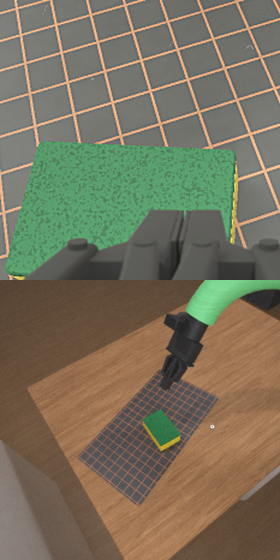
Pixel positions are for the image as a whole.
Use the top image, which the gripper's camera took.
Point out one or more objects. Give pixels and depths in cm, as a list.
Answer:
- sponge [114,195]: 29.5 cm

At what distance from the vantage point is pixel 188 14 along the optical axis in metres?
0.386

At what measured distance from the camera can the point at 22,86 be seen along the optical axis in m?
0.385

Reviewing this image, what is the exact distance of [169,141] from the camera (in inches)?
13.63

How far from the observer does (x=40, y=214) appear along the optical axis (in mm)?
298

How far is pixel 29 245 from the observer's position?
0.292 meters
